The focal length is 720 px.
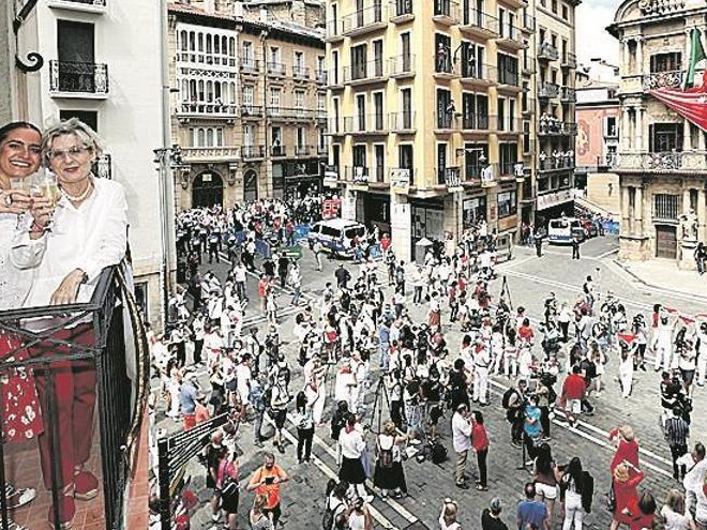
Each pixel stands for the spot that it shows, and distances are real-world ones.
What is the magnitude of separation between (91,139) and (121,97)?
20857mm

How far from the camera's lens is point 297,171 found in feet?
192

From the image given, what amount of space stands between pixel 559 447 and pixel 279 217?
90.8 feet

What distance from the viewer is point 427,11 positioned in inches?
1403

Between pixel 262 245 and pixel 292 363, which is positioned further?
pixel 262 245

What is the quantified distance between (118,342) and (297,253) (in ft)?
86.8

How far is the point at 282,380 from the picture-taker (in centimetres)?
1596

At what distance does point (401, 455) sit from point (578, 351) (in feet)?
22.3

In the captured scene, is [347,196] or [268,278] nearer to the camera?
[268,278]

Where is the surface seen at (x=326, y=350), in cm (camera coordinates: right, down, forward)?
(-74, 232, 1950)

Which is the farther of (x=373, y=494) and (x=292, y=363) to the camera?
(x=292, y=363)

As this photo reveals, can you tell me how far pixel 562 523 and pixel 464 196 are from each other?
29.2 meters

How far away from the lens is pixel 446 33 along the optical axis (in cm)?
3726

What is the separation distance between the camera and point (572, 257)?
38.6 meters

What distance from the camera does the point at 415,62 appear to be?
117 feet

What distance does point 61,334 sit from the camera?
3.42 metres

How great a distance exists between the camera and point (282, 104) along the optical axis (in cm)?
5571

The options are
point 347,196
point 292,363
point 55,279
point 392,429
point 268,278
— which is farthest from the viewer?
point 347,196

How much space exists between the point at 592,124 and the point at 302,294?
147 feet

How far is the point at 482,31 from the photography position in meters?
40.0

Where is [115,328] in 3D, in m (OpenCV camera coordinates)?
(-1.28, 0.34, 3.87)

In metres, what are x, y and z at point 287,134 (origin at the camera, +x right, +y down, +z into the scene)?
(-5.19, -10.30, 56.80)

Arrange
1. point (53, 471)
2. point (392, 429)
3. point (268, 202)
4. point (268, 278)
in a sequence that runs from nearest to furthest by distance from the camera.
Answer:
point (53, 471) < point (392, 429) < point (268, 278) < point (268, 202)
